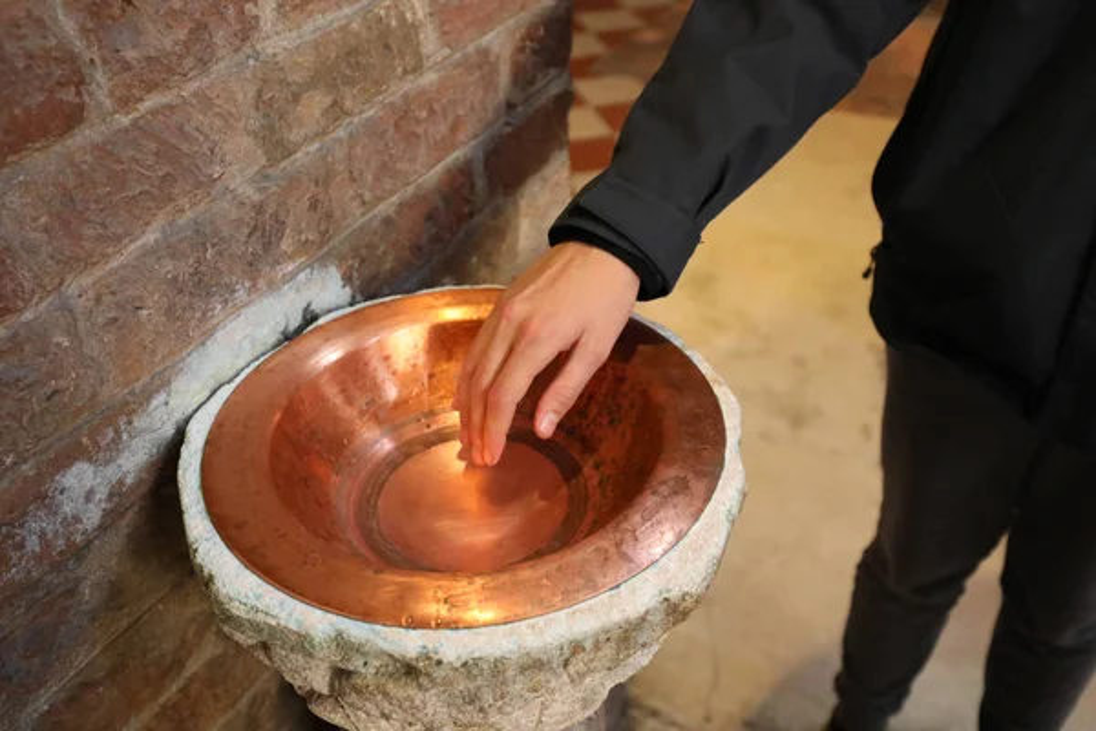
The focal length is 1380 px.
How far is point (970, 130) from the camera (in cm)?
90.5
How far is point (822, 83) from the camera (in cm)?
89.7
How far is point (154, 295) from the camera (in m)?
0.906
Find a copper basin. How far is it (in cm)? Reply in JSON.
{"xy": [410, 490], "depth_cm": 99.1}
